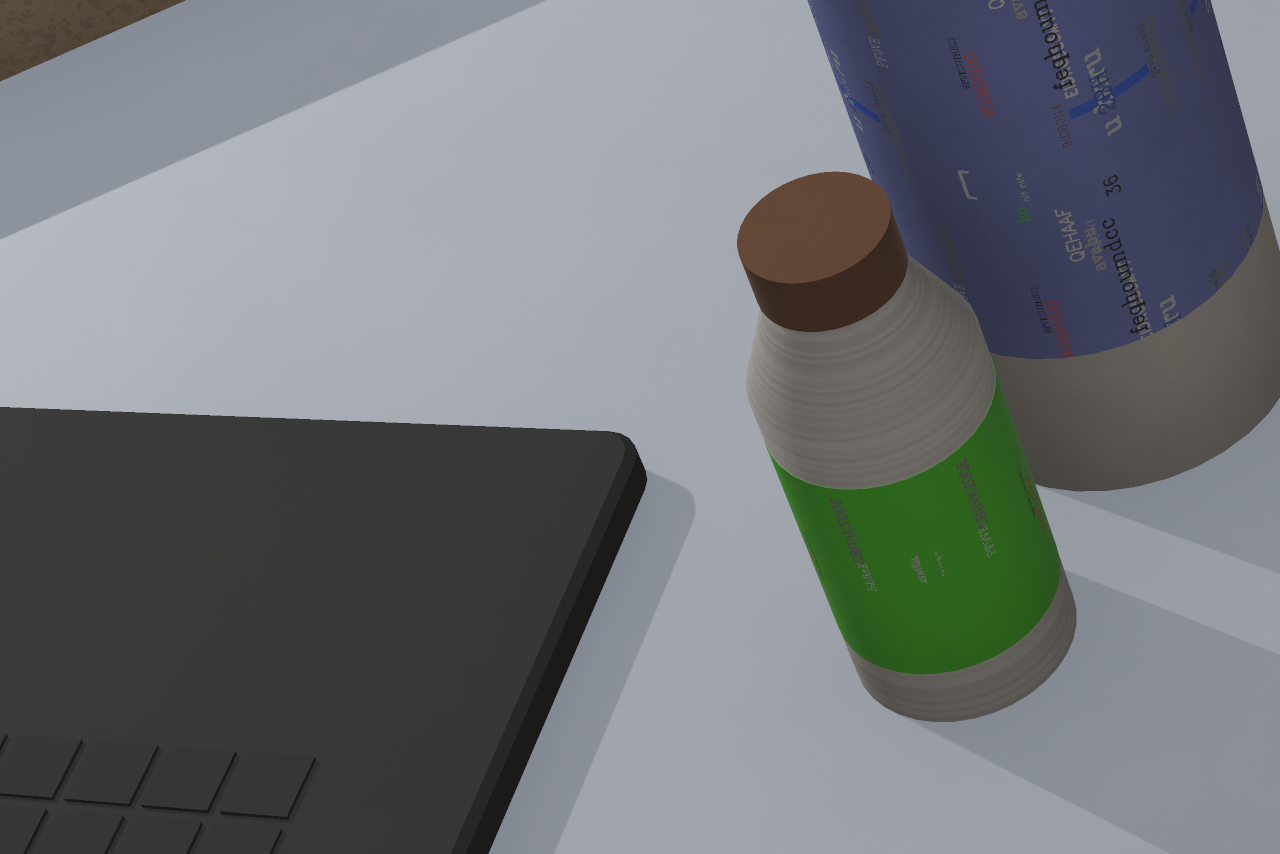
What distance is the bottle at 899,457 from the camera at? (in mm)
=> Roughly 872 millimeters
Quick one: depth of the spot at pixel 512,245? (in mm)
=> Roughly 1069 millimeters
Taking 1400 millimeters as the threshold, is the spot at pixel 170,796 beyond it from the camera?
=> Nope
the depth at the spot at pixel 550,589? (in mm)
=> Roughly 967 millimeters
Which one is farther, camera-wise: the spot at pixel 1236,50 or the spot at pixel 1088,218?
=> The spot at pixel 1236,50
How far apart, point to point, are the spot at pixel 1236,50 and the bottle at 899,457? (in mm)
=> Roughly 211 millimeters
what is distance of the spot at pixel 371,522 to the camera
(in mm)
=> Roughly 999 millimeters
